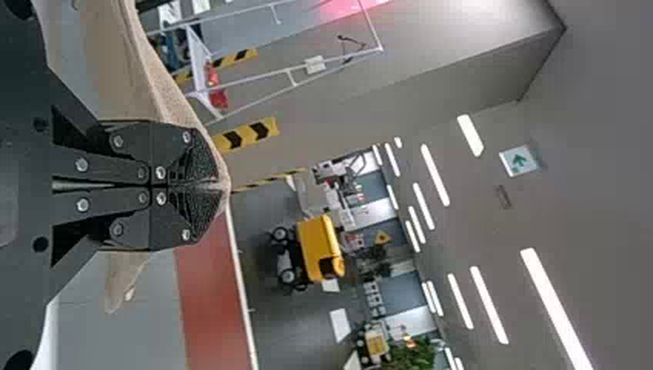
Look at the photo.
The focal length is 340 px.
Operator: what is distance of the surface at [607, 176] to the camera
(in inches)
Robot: 82.2 inches
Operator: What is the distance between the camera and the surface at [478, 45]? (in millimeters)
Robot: 2088 millimeters
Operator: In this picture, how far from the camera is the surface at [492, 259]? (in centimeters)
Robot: 481.6 centimeters
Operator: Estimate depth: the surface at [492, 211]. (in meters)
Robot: 4.220 meters
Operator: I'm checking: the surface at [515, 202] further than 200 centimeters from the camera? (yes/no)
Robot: Yes
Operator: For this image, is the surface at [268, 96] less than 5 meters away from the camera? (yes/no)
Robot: Yes
